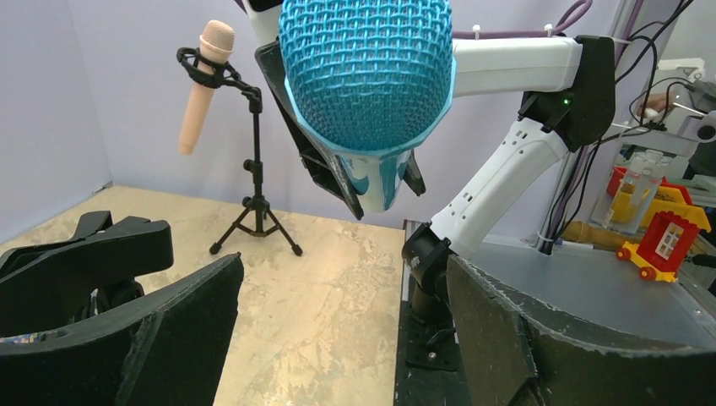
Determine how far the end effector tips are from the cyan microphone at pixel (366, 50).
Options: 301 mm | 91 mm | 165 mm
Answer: 91 mm
